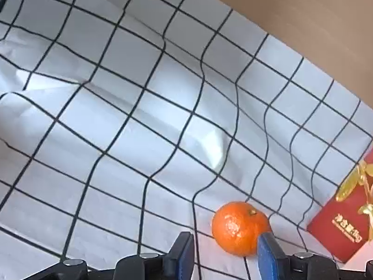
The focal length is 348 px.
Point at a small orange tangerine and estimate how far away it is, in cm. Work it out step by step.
Pixel: (240, 227)
Opposite edges: (222, 250), (253, 207)
Size in pixels = √((253 - 222)² + (250 - 207)²) = 53 px
Physical size ≈ 4.3 cm
Depth = focal length · physical size / size in pixels = 348 · 4.3 / 53 = 28.2 cm
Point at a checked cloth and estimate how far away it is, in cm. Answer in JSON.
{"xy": [84, 129], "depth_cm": 25.6}
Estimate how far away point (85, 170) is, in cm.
26.0
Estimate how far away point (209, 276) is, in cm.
24.6
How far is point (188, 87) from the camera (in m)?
0.306
